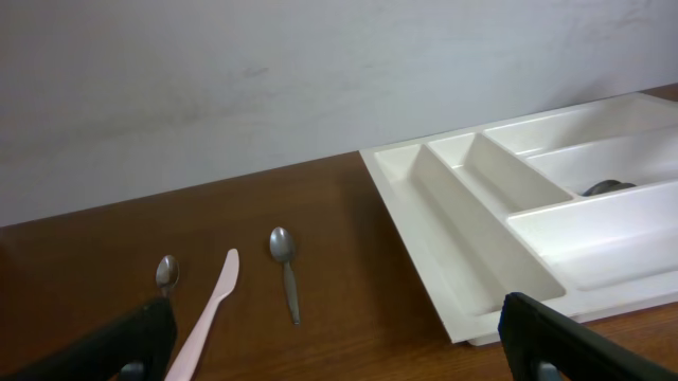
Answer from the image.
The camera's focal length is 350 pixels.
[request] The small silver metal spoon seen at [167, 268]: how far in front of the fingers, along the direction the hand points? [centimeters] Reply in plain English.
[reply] Along the gripper's pointing direction, the small silver metal spoon seen at [167, 268] lies ahead of the fingertips by 24.8 cm.
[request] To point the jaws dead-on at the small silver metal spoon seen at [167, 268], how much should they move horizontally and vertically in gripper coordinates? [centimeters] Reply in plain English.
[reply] The alignment correction needed for the small silver metal spoon seen at [167, 268] in the gripper frame is 20.1 cm left and 18.4 cm down.
